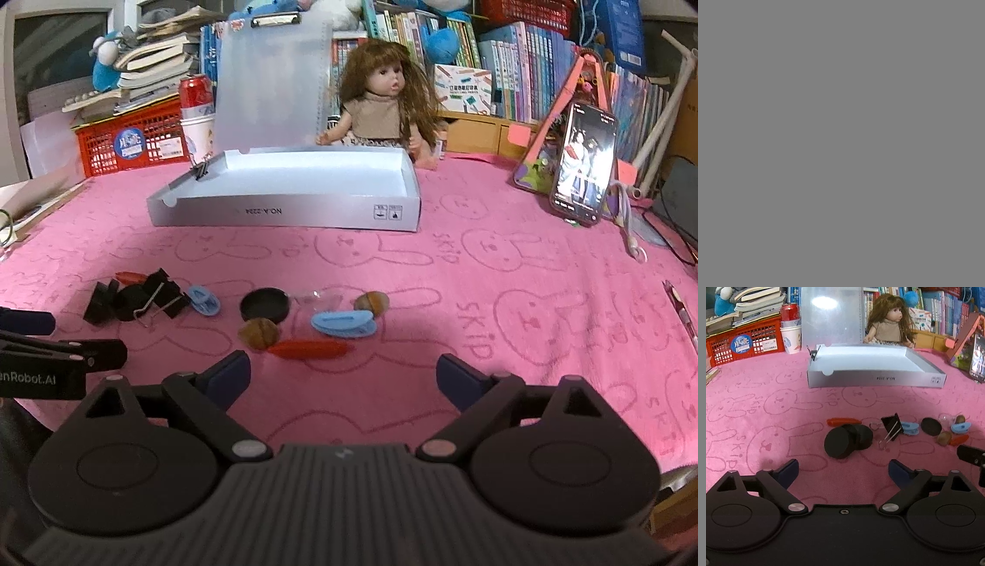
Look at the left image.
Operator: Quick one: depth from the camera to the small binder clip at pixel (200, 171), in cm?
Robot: I'd estimate 41.6 centimetres.
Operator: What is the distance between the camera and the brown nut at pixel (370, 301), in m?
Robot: I'd say 0.204 metres.
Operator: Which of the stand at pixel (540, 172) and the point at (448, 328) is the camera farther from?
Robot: I'd go with the stand at pixel (540, 172).
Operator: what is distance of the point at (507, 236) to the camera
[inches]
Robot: That's 12.1 inches.
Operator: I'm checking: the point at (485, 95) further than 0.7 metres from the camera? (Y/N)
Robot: N
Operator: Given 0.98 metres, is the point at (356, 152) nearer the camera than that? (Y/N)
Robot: Y
